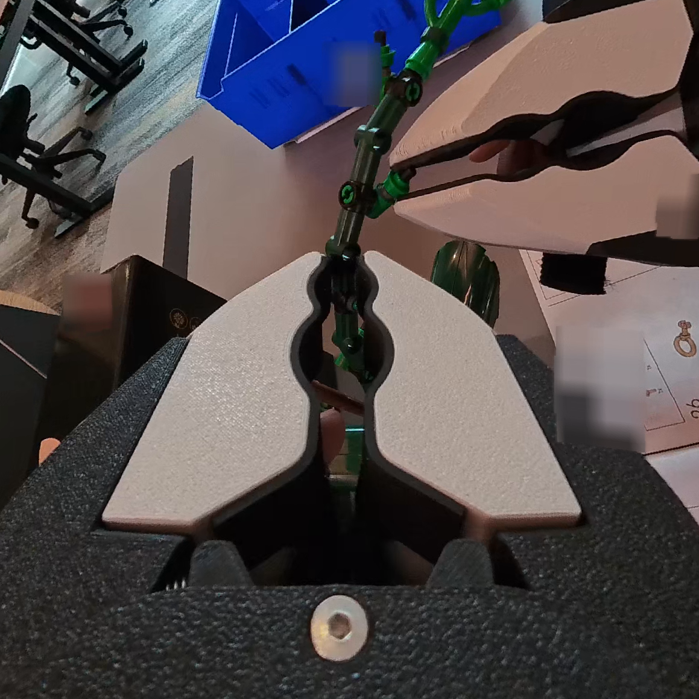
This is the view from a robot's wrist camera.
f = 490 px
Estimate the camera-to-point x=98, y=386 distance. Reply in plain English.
From the viewpoint of this photo, point x=98, y=386 is 22.9 centimeters away.
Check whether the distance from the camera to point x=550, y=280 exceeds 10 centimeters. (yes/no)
yes
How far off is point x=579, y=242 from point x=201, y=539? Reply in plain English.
Point x=201, y=539 and point x=579, y=242 are 12.2 centimeters apart.
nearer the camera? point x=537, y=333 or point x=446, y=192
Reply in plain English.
Out of point x=537, y=333 and point x=446, y=192, closest to the camera is point x=446, y=192.
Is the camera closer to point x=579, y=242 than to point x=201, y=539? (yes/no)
no
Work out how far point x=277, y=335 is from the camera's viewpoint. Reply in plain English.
The distance from the camera to point x=277, y=335 is 9.6 centimeters.
